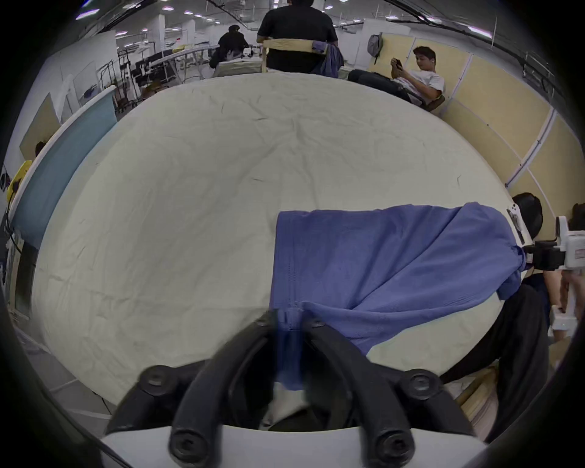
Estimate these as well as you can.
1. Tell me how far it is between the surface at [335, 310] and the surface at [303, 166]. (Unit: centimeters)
18.2 centimeters
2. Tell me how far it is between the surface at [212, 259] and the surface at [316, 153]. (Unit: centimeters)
20.7 centimeters
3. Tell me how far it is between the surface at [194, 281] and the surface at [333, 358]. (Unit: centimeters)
13.1 centimeters
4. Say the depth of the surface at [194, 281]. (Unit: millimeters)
139 millimeters
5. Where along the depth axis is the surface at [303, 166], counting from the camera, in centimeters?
22.4 centimeters
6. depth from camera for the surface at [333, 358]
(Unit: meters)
0.064 meters
